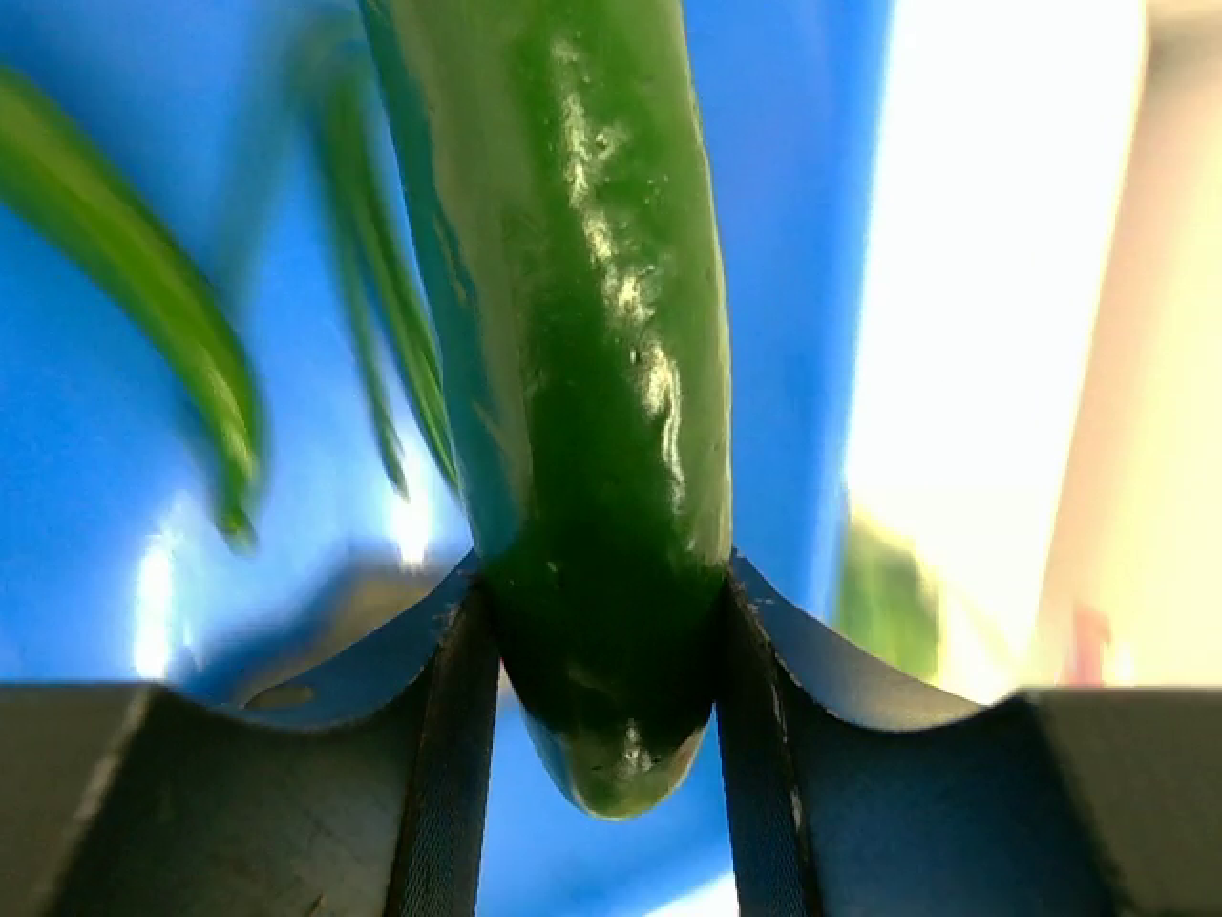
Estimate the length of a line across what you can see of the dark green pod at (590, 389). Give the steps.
True size ≈ 4.0 cm
Edge pixels: (448, 418), (729, 361)
Size in pixels = √((729 - 448)² + (418 - 361)²) = 287 px
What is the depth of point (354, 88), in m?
0.250
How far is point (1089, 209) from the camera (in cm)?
60.2
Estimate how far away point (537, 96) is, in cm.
7.8
